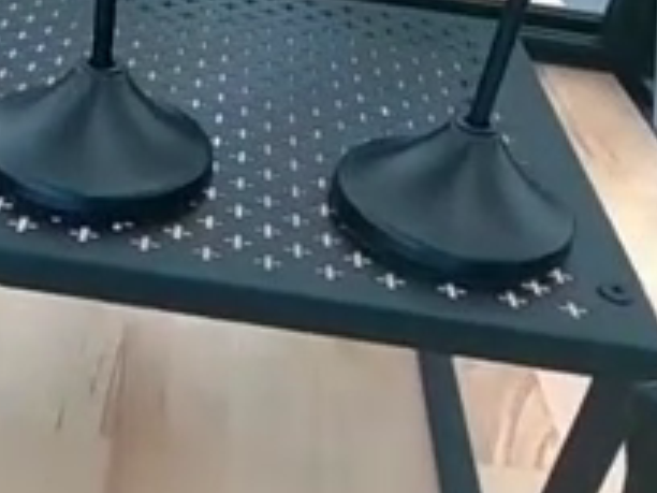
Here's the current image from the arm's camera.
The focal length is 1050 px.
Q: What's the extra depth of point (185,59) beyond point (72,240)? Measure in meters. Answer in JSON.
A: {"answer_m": 0.109}
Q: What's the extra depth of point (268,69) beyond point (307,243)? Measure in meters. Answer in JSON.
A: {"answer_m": 0.095}
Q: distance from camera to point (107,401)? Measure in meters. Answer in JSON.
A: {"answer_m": 0.410}
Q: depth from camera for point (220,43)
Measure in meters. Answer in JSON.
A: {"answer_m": 0.391}
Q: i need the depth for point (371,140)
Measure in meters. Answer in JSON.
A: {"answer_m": 0.348}
